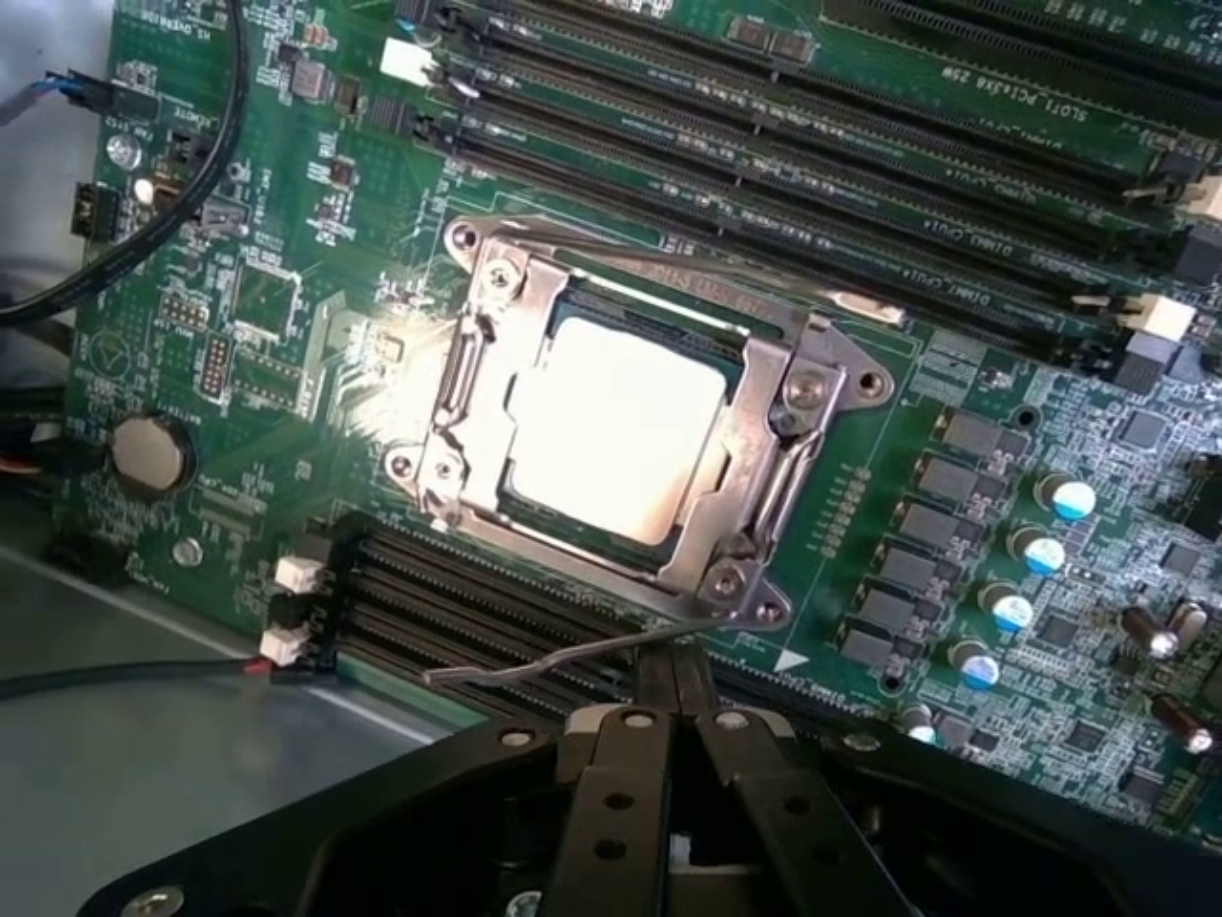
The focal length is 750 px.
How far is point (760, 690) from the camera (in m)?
0.178
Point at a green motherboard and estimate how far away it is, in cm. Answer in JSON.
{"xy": [251, 325], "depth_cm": 18.3}
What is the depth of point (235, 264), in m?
0.180
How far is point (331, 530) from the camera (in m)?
0.177
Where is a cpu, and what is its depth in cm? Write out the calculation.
Location: (615, 430)
Opposite edges: (515, 389), (696, 465)
Size in pixels = sqrt((696 - 515)^2 + (465 - 389)^2) = 196 px
Physical size ≈ 4.3 cm
Depth = focal length * physical size / size in pixels = 750 * 4.3 / 196 = 16.5 cm
